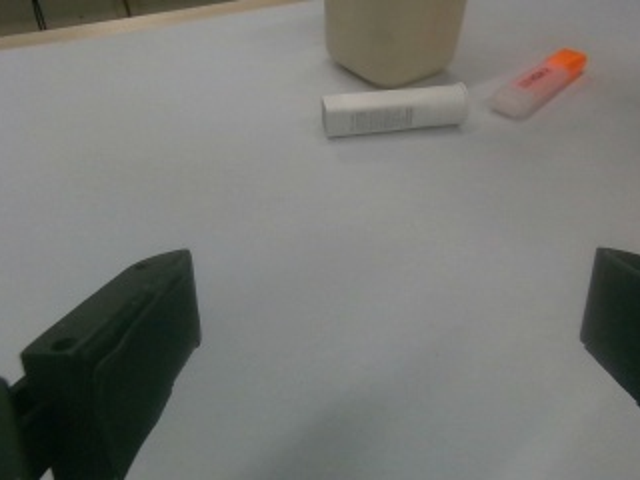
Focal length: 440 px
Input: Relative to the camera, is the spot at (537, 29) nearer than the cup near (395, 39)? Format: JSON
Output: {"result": false}
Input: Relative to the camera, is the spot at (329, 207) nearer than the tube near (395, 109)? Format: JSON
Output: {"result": true}
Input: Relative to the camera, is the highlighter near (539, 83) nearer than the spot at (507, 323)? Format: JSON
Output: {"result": false}
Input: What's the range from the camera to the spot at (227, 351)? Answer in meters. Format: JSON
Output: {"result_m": 0.163}
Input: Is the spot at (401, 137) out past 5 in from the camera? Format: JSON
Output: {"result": true}
